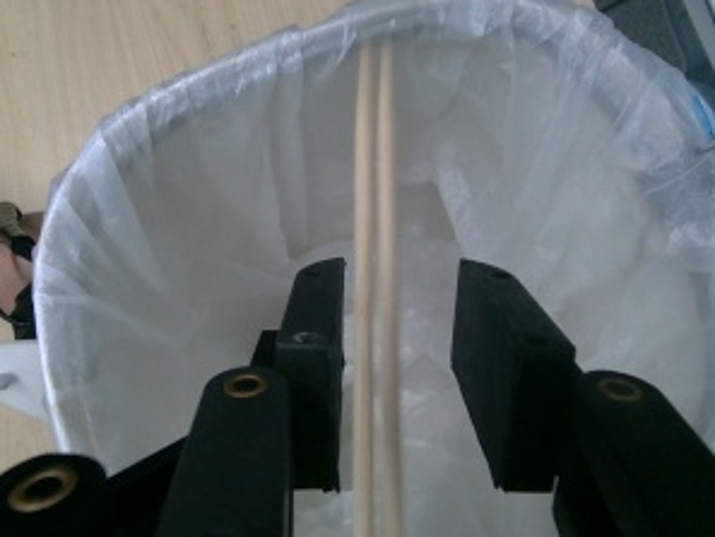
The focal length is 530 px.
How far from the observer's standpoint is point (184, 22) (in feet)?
1.400

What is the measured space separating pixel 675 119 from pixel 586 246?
2.14 inches

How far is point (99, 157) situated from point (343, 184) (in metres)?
0.142

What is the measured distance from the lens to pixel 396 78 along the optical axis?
185 millimetres

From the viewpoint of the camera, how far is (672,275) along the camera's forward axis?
174 mm

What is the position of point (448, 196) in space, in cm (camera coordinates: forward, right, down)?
(25.1, 4.4, -3.5)

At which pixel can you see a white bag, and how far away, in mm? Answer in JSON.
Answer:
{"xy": [201, 215], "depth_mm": 215}

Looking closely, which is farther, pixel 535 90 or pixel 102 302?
pixel 535 90

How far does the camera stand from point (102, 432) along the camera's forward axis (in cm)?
14.3

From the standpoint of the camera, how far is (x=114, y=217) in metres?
0.159

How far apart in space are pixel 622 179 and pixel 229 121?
0.133 meters

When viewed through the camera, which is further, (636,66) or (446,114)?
(446,114)

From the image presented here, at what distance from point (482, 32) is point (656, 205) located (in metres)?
0.080

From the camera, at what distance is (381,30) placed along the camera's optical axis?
0.548ft

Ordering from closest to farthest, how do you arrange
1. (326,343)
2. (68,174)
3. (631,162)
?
(326,343) < (68,174) < (631,162)

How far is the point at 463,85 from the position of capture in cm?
19.1

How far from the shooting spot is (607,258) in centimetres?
19.4

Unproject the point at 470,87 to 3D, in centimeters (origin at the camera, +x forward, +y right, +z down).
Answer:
(19.1, 4.1, -6.6)
